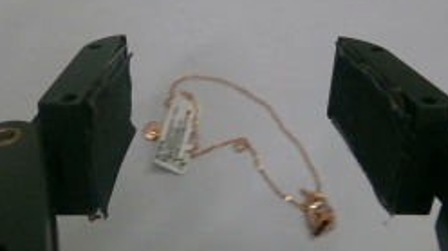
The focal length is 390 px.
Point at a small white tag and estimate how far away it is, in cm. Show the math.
Pixel: (177, 132)
Opposite edges: (167, 169), (190, 101)
Size in the image = √((190 - 167)² + (169 - 101)²) = 72 px
Physical size ≈ 3.0 cm
Distance from the camera = focal length × physical size / size in the image = 390 × 3.0 / 72 = 16.2 cm
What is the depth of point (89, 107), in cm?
7.6
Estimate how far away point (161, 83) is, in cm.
16.4
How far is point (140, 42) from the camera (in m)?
0.171
